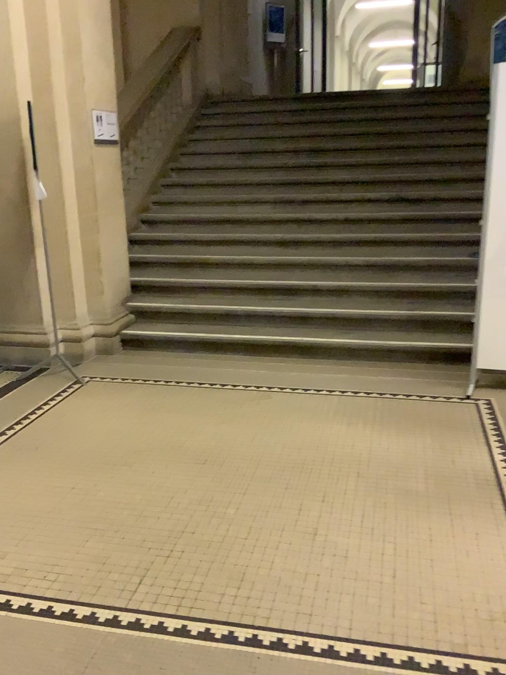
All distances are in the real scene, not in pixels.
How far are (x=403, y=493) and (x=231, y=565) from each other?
92cm

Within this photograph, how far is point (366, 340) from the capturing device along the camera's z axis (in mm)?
4986

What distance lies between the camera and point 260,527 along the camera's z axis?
272cm

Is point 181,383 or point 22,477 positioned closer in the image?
point 22,477

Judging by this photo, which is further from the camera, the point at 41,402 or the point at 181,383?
the point at 181,383

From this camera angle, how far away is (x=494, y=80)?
155 inches

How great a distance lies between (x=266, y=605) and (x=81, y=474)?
133 centimetres

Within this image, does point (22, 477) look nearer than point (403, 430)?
Yes

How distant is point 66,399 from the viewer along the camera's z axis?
4.22 metres

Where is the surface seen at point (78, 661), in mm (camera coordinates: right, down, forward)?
(-528, 984, 2004)

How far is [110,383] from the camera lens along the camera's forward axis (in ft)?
14.7

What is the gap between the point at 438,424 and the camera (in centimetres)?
373

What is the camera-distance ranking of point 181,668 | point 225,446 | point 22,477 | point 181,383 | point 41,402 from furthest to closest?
point 181,383
point 41,402
point 225,446
point 22,477
point 181,668

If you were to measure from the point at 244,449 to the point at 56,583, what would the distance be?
1.32m

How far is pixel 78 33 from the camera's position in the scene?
488 centimetres

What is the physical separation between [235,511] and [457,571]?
0.93m

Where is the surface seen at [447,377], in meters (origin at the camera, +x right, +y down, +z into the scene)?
(1.30, 0.27, 4.46)

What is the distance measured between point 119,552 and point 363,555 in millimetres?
930

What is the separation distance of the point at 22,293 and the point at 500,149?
11.1ft

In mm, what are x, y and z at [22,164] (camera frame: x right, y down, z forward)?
(-1608, -1203, 4640)

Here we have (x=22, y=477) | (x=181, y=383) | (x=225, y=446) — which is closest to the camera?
(x=22, y=477)

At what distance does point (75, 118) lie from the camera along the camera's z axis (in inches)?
193

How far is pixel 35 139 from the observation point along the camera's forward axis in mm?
4714
